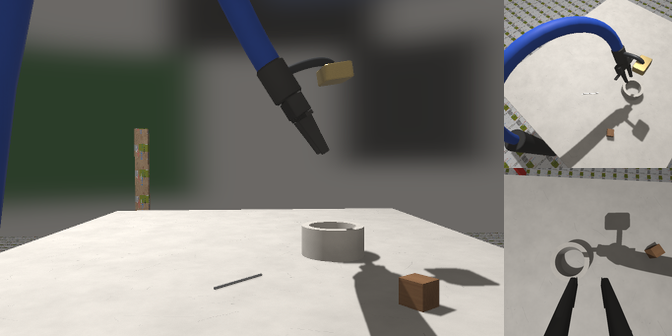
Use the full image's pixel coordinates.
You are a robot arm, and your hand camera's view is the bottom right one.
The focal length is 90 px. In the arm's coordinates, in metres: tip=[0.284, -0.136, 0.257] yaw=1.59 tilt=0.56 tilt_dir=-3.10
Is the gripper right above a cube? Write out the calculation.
Cube: at (654, 251)
Where the gripper would land: (590, 270)
Offset right in the picture: about 0.178 m
Offset up in the picture: about 0.057 m
Picture right, in the arm's axes = (cos(yaw), sin(yaw)) = (cos(1.59), sin(1.59)) = (-0.019, 1.000)
Picture up, in the arm's axes = (-sin(yaw), cos(yaw)) = (-1.000, -0.019)
Move = offset right * picture right + offset up * picture up = 0.178 * (-0.019, 1.000) + 0.057 * (-1.000, -0.019) = (-0.060, 0.177) m
New position = tip + move = (0.284, -0.136) + (-0.060, 0.177) = (0.224, 0.041) m
Length of the move = sqrt((-0.060)^2 + 0.177^2) = 0.187 m
Lined up (within 0.02 m)? 0.187 >= 0.02, so no
